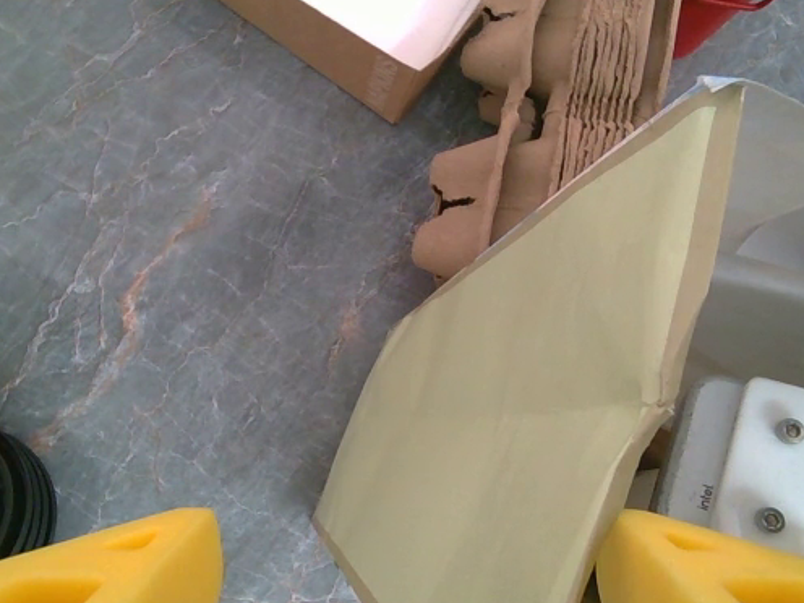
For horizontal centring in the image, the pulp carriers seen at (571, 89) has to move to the left.
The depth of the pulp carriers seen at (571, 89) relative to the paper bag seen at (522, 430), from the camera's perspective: farther.
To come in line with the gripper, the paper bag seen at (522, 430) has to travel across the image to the left.
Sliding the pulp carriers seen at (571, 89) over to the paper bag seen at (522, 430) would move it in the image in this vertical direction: down.
